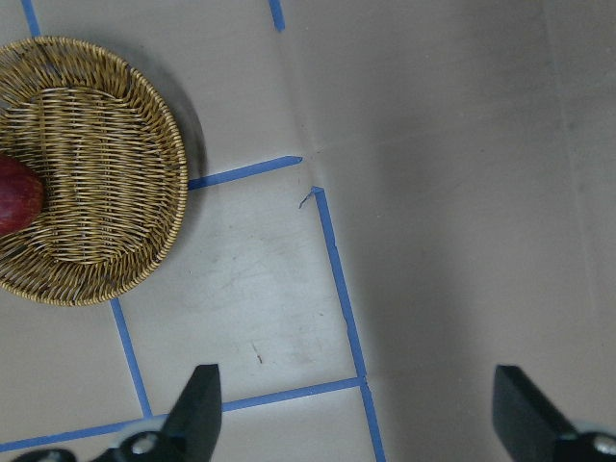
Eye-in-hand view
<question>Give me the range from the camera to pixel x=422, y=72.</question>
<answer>41.3 centimeters</answer>
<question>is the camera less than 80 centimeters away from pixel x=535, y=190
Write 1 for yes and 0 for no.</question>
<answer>1</answer>
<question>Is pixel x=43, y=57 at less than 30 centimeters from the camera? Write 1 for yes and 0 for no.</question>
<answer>0</answer>
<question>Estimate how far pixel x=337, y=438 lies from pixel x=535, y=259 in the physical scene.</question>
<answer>27.2 centimeters</answer>
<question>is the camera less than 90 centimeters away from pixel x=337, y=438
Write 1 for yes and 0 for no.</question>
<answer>1</answer>
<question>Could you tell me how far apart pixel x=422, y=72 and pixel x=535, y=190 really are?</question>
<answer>15.3 centimeters</answer>
